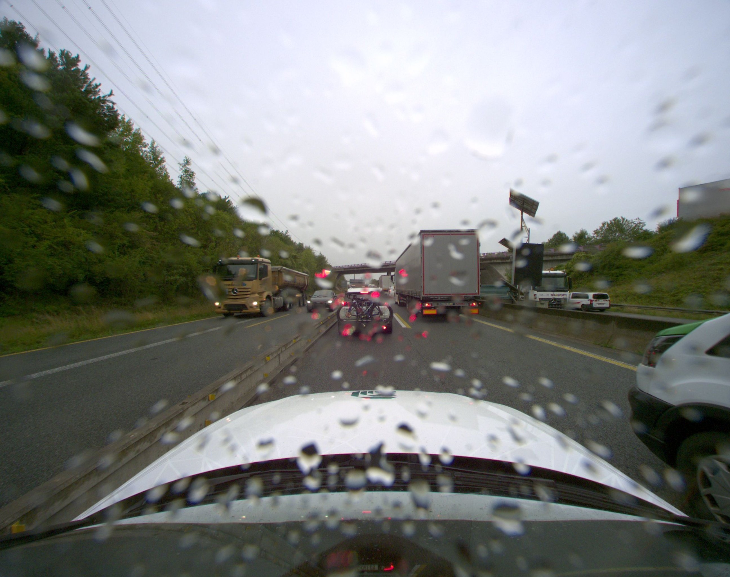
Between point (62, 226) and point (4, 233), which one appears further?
point (62, 226)

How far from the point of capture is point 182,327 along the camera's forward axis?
11337 millimetres

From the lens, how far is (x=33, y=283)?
1074 cm

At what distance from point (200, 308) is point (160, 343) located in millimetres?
12010

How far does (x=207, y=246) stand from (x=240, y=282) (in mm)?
14917

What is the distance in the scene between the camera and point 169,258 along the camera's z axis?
18.4 meters

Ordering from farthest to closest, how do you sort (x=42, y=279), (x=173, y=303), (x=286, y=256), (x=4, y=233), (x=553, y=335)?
1. (x=286, y=256)
2. (x=173, y=303)
3. (x=42, y=279)
4. (x=4, y=233)
5. (x=553, y=335)

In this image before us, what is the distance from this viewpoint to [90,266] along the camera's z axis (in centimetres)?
1257

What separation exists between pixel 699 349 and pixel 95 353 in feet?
33.4

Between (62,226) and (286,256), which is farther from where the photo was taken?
(286,256)

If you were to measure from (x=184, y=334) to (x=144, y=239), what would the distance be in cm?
1179

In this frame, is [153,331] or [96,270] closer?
[153,331]

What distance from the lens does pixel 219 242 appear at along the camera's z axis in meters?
28.8

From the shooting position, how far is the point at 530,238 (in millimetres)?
13719

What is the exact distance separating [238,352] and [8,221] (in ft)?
39.4

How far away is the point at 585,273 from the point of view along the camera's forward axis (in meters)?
40.4

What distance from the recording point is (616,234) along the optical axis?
182 ft

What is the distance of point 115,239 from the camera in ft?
52.2

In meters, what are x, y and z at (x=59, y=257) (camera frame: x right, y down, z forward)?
(-12.99, -1.21, 11.42)

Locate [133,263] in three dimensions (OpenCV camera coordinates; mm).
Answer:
(-11751, -1129, 13542)

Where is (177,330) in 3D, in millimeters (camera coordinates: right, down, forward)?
(-7288, 1634, 10308)

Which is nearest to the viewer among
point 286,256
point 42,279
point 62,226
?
point 42,279

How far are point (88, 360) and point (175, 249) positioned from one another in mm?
15987
